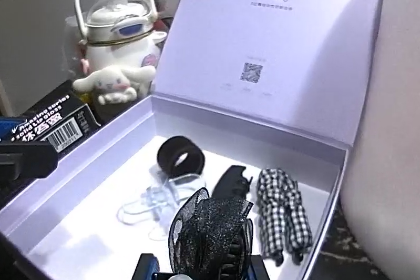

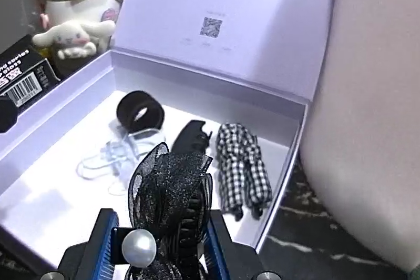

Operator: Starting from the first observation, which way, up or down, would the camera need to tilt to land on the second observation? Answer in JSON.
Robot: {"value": "down"}
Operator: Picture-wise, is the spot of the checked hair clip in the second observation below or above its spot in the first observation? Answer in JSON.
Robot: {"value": "above"}
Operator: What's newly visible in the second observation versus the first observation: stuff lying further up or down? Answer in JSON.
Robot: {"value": "down"}
